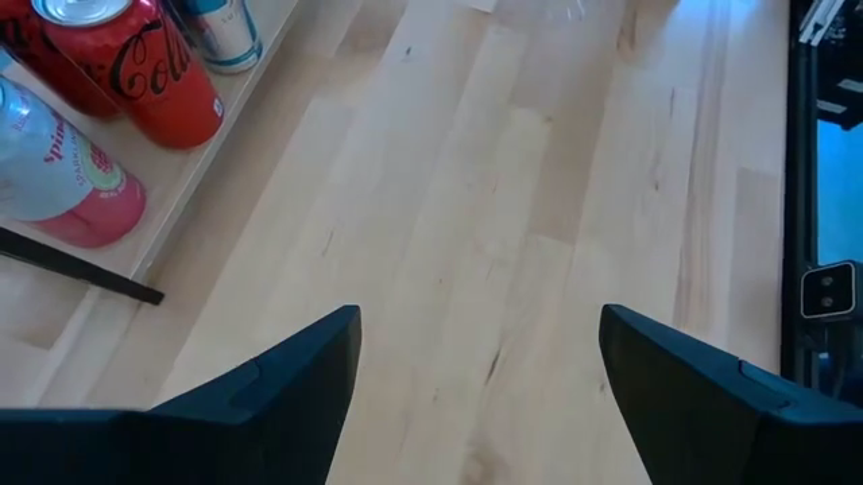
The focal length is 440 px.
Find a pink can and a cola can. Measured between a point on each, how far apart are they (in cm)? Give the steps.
Pink can: at (61, 182), depth ≈ 25.5 cm
Cola can: at (142, 74), depth ≈ 27.2 cm
Difference in the image plane ≈ 7.9 cm
Depth difference = 27.2 - 25.5 = 1.7 cm
Total distance = √(difference in the image plane² + depth difference²) = √(7.9² + 1.7²) = 8.1 cm
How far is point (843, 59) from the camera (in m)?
0.58
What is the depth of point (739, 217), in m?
0.41
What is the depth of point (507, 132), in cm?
42.8
